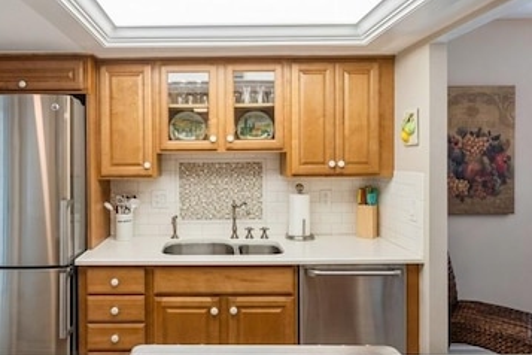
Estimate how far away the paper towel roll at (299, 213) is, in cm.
302.1
